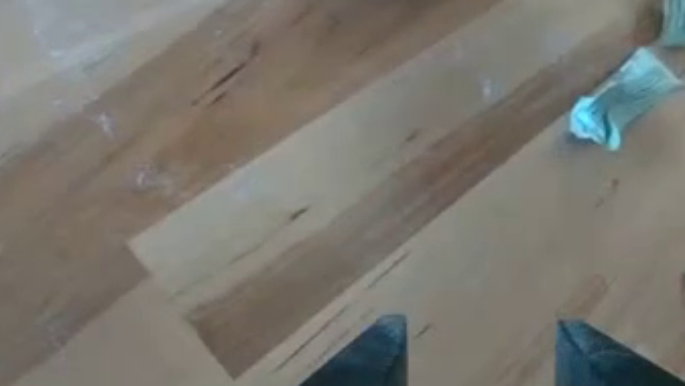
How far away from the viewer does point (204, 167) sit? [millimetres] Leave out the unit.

181

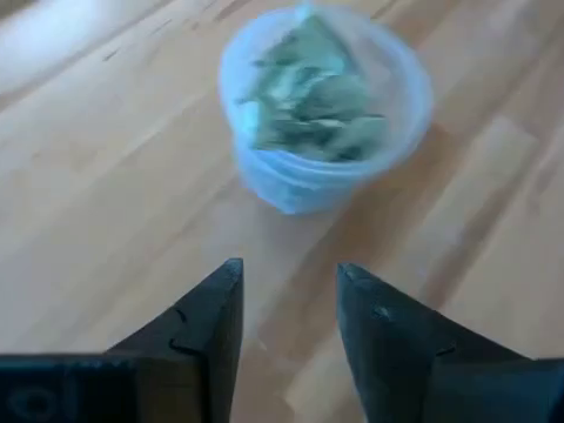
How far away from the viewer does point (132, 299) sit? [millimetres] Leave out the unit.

225

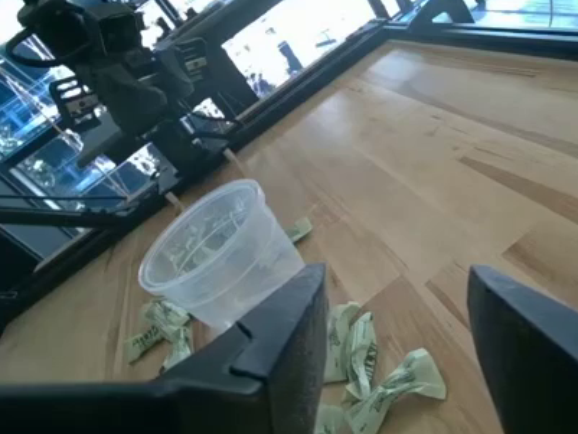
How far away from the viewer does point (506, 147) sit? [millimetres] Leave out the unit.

344

